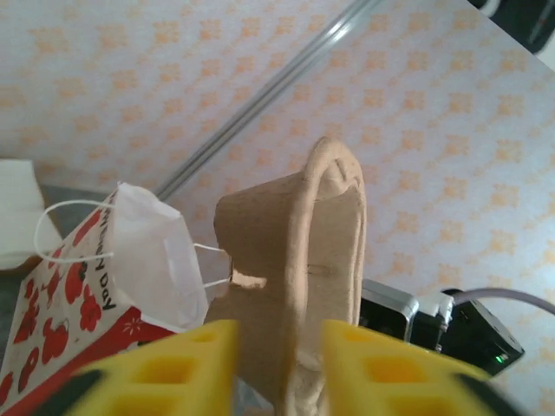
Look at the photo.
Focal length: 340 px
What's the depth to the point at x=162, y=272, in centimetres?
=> 51 centimeters
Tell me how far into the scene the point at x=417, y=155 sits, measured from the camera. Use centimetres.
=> 77 centimeters
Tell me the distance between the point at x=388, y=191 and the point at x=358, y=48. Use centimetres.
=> 36 centimeters
